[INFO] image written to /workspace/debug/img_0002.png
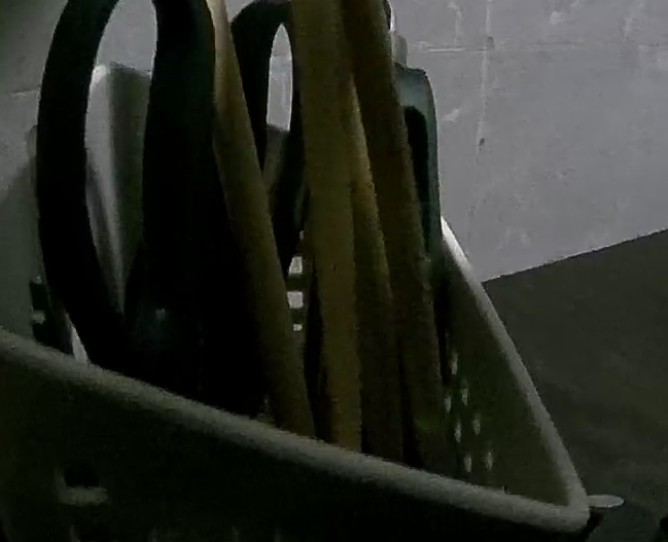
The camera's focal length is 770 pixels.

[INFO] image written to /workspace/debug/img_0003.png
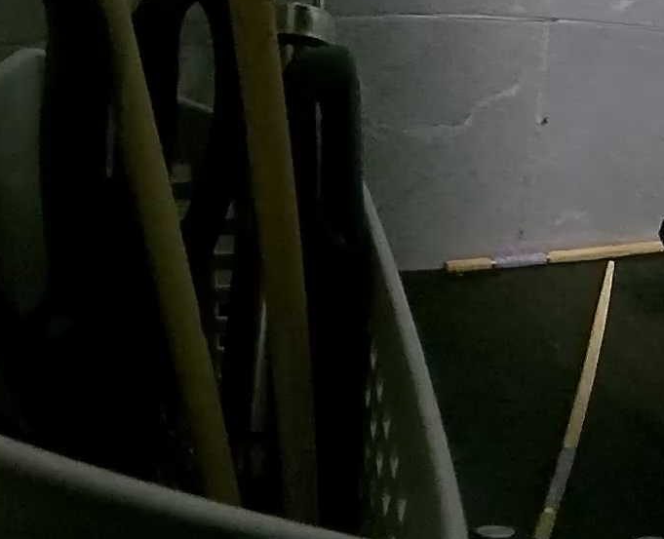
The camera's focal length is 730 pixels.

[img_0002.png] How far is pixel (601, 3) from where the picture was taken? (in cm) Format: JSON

{"estimate_cm": 39.7}

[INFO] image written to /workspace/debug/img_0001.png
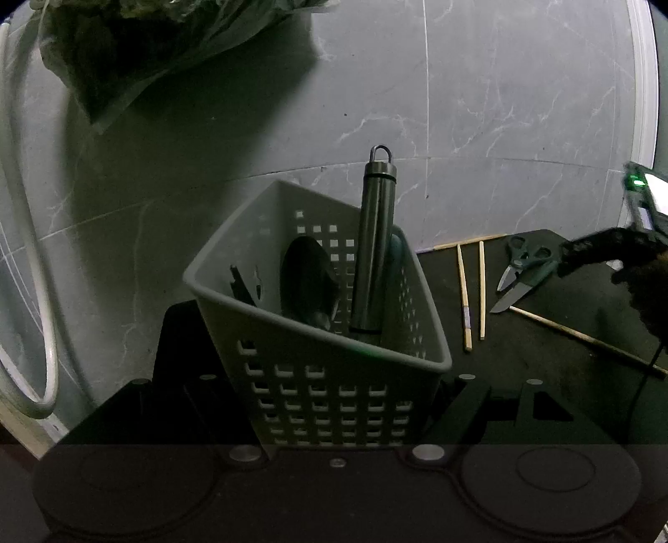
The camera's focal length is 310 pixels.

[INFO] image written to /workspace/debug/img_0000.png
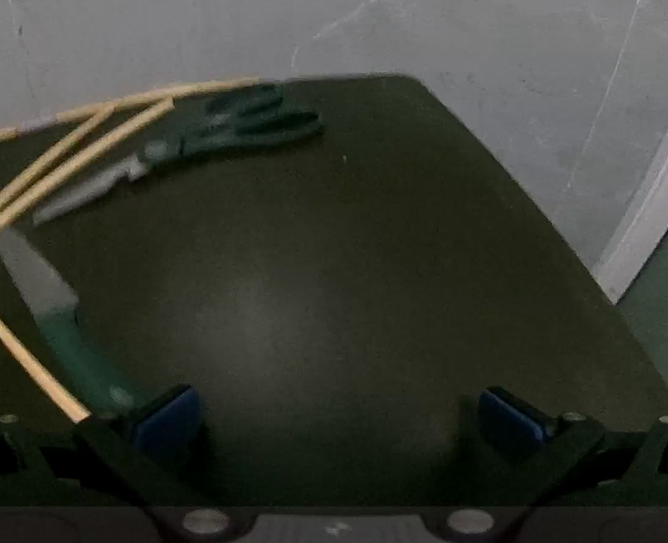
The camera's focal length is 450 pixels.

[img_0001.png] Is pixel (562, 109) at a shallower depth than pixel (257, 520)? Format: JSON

{"estimate": false}

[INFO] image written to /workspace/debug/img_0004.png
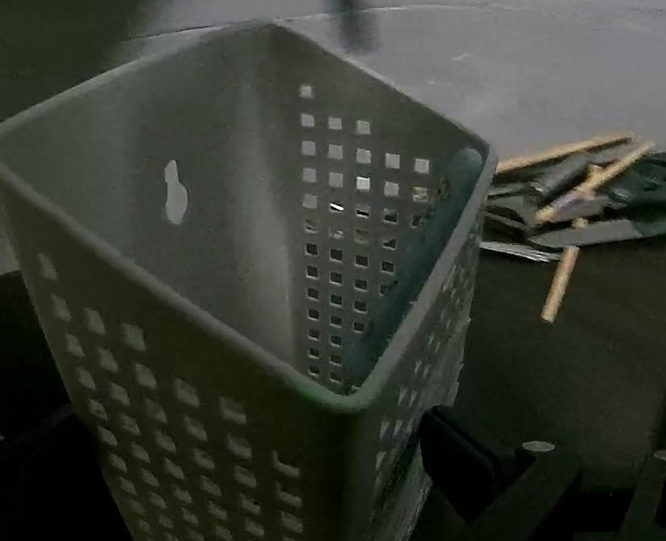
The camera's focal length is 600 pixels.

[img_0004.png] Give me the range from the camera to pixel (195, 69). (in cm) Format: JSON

{"estimate_cm": 14.4}

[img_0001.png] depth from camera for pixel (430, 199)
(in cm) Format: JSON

{"estimate_cm": 39.9}

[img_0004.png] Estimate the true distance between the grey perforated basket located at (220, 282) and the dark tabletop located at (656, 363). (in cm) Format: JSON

{"estimate_cm": 24.3}

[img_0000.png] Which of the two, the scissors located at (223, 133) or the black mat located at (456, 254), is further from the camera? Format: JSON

{"estimate": "scissors"}

